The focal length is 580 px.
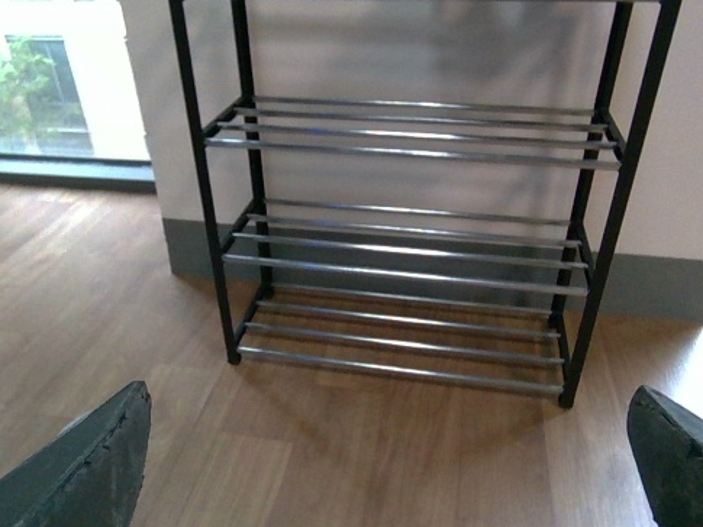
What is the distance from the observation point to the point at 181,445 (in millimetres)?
760

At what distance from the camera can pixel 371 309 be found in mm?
979

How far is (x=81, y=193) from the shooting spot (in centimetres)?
146.1

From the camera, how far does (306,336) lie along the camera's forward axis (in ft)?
3.018

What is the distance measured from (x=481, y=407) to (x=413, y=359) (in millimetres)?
131

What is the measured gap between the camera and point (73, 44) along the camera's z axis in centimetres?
136.6

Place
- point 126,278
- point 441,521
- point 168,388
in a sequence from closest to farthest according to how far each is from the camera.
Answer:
point 441,521 → point 168,388 → point 126,278

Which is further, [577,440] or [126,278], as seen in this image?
[126,278]

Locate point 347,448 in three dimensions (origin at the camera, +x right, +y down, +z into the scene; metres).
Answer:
(-0.006, 0.243, 0.753)

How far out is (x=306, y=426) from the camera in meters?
0.784

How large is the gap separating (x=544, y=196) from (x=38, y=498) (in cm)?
87.4

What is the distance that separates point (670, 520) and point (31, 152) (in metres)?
1.745

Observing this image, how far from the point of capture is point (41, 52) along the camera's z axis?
1.391 metres

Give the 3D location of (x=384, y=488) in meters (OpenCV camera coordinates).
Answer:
(0.041, 0.276, 0.701)

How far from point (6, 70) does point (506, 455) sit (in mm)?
1467

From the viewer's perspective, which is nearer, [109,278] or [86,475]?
[86,475]

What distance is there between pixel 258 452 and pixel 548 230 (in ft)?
1.777

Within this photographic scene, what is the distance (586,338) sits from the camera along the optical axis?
701 mm

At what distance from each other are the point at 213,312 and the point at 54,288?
14.41 inches

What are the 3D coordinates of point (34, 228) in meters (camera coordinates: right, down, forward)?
(-0.742, -0.083, 1.332)

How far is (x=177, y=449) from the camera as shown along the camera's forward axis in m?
0.756

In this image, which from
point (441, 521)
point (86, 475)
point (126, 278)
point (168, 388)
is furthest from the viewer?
point (126, 278)

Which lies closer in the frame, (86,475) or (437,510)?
(86,475)
